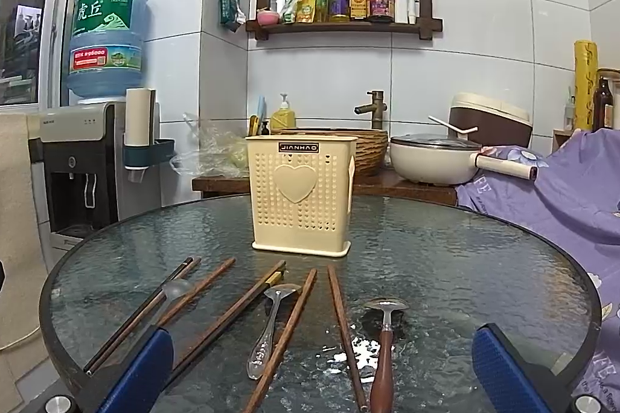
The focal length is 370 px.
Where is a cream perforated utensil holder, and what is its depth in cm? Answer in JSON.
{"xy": [302, 176], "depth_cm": 47.4}
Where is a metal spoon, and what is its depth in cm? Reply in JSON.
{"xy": [261, 351], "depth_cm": 27.8}
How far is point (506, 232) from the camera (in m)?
0.618
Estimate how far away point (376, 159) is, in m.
1.133
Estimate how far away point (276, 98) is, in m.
1.468
